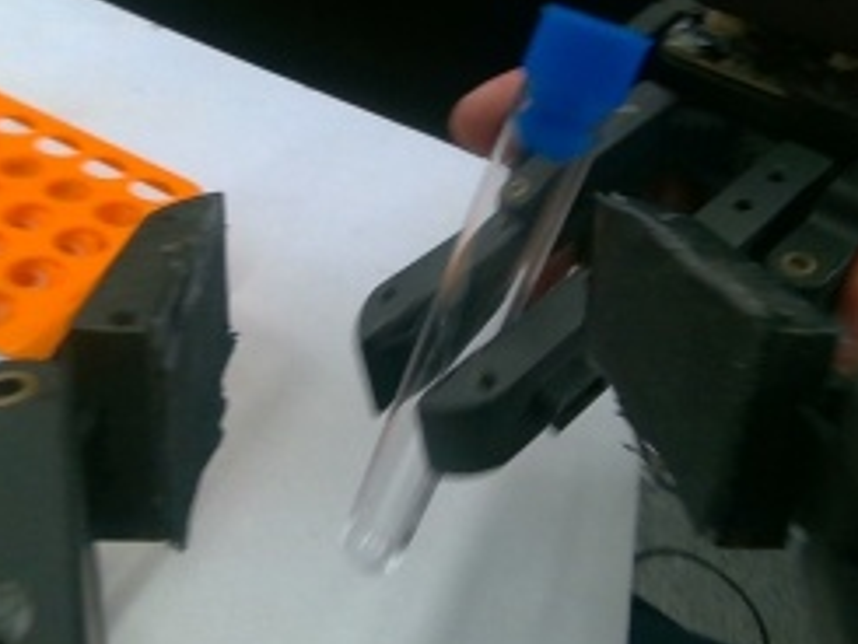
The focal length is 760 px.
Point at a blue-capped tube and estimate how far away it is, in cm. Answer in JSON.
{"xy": [583, 61], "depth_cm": 10.4}
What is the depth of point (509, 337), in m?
0.129
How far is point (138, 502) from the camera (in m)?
0.079
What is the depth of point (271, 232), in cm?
37.8
